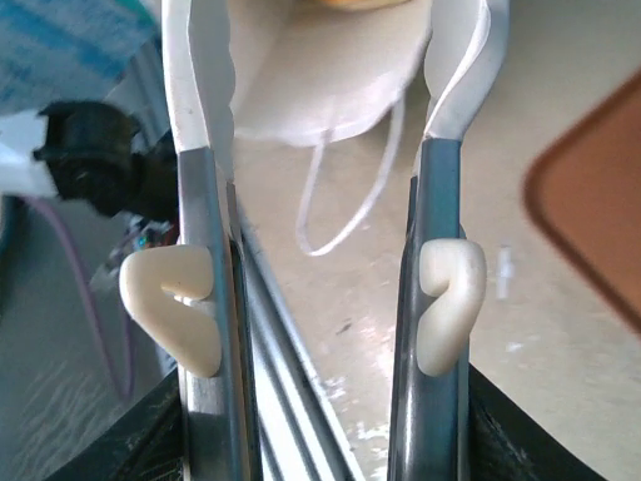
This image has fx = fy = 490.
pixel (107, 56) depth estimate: 69.1 cm.
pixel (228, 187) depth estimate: 9.6 cm.
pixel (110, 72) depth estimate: 71.1 cm.
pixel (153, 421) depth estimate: 7.4 cm.
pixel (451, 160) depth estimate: 9.0 cm.
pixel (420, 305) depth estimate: 8.2 cm.
